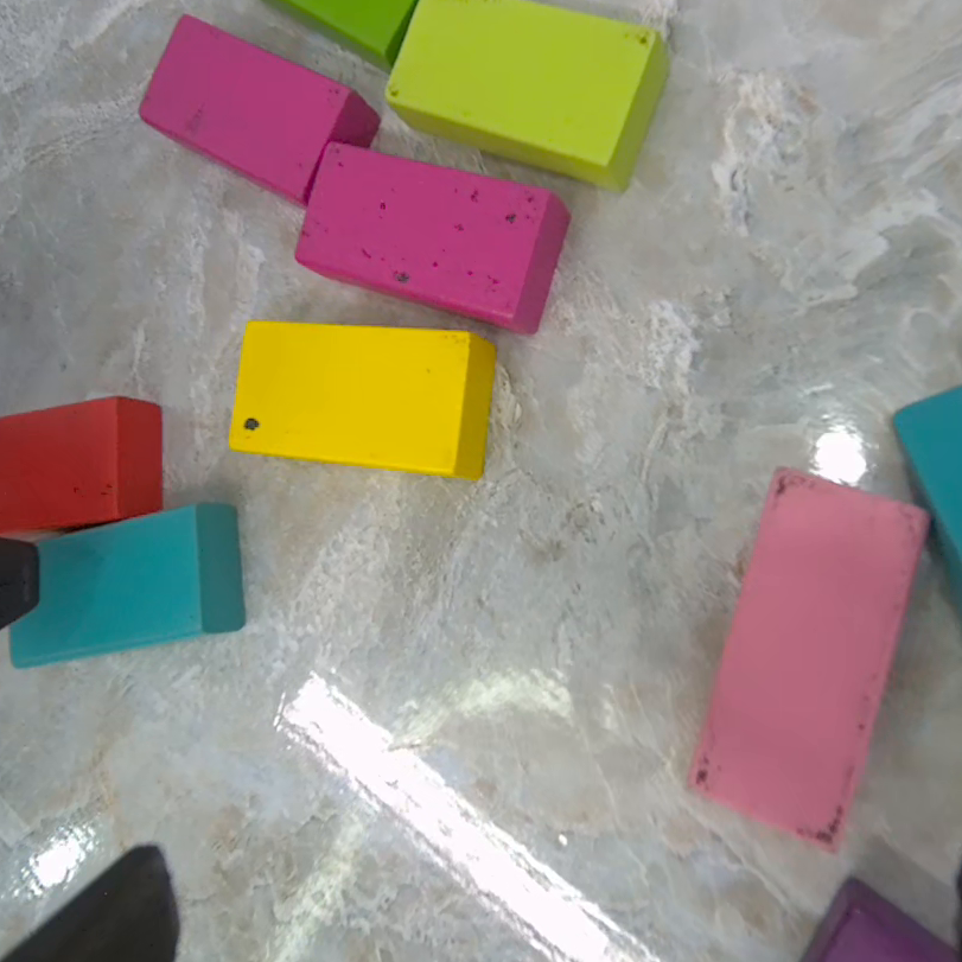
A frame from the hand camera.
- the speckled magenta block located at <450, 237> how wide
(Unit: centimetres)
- 2.9 centimetres
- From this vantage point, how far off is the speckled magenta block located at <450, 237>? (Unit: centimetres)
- 18.0 centimetres
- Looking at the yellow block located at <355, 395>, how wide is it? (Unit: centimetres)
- 2.9 centimetres
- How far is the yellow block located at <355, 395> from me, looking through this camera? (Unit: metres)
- 0.183 metres
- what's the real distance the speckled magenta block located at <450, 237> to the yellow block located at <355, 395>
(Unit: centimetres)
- 4.0 centimetres
